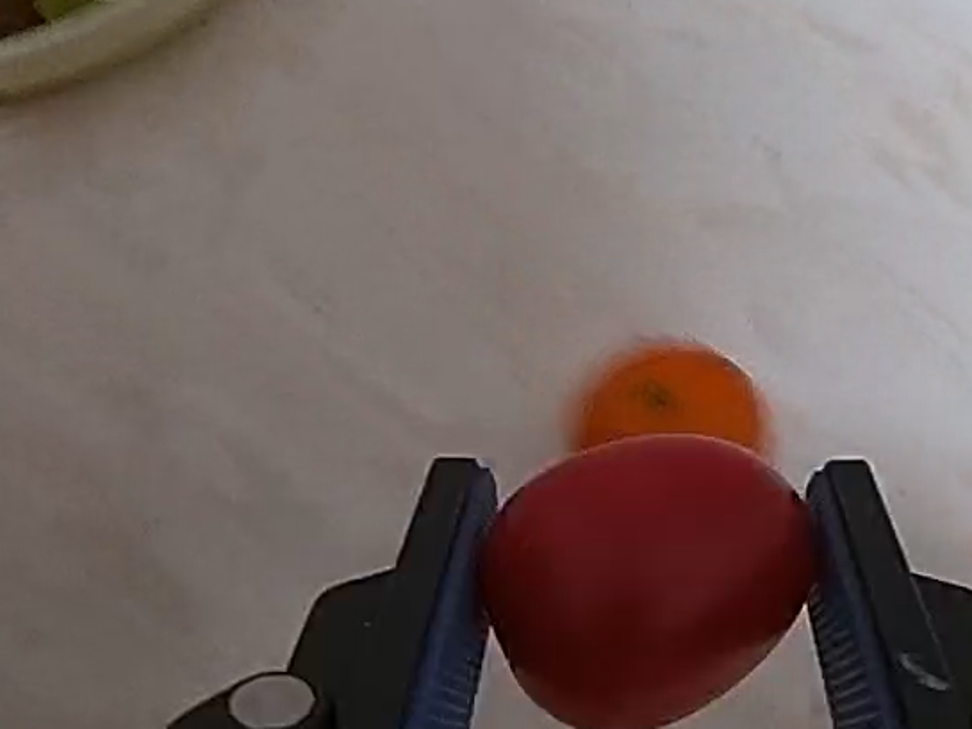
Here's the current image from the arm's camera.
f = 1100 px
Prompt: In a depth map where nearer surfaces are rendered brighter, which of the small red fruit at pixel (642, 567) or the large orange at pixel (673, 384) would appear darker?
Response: the large orange

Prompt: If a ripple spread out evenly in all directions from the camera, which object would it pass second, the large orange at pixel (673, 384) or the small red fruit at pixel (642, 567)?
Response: the large orange

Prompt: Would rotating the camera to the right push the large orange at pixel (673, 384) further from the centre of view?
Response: no

